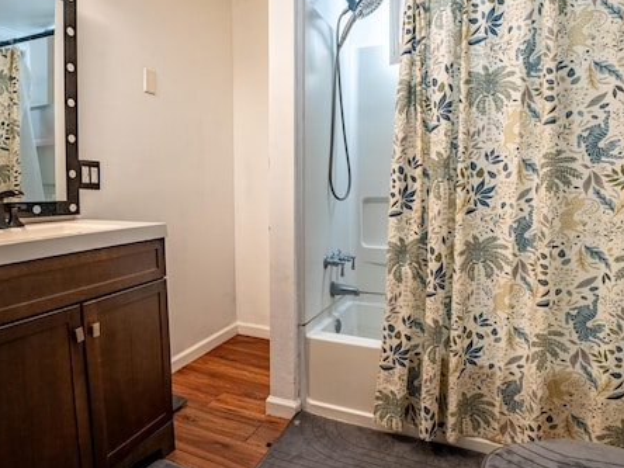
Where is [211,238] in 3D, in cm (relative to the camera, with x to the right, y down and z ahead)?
(-69, 3, 270)

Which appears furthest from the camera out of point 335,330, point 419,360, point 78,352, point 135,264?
point 335,330

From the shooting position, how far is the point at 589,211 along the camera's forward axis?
152 centimetres

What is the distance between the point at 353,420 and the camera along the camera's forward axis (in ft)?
6.23

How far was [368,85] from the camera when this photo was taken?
2.59 meters

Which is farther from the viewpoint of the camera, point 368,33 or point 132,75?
point 368,33

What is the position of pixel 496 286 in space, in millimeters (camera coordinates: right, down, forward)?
(702, 199, 1620)

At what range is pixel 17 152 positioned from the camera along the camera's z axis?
153 centimetres

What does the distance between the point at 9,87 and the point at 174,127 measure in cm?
91

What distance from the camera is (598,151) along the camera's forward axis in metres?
1.49

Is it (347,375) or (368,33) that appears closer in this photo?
(347,375)

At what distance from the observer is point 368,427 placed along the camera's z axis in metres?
1.87

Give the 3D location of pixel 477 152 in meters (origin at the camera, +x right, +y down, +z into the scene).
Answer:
(0.63, -0.31, 1.62)

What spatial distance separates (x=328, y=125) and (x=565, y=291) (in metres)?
1.35

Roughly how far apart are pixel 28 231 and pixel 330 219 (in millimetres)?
1478

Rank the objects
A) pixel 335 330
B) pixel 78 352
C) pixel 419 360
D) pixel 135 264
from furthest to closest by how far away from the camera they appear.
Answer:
pixel 335 330 > pixel 419 360 > pixel 135 264 > pixel 78 352

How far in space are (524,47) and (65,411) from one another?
6.45 feet

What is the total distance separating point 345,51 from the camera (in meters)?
2.44

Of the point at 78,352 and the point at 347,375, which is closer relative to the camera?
the point at 78,352

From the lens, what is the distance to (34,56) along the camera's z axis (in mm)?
1570

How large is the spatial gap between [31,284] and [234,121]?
202cm

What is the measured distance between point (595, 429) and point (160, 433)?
1633 mm

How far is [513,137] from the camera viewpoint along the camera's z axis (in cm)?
153
